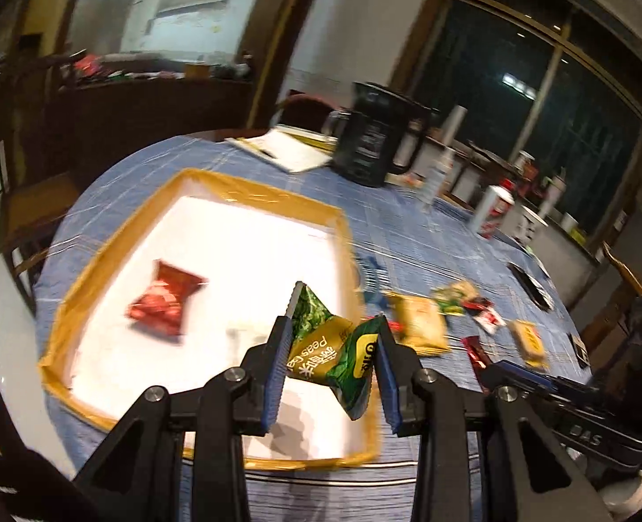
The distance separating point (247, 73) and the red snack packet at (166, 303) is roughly one thousand six hundred sixty-six millimetres.
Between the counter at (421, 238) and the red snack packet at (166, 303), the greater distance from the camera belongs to the counter.
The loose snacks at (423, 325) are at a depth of two hundred sixty-five millimetres.
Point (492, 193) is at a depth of five hundred ninety-six millimetres.
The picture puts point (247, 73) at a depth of one thousand three hundred twenty-seven millimetres.
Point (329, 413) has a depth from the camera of one hundred eighty-nine millimetres.
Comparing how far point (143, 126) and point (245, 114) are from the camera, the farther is point (245, 114).
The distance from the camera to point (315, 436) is one hundred seventy millimetres.
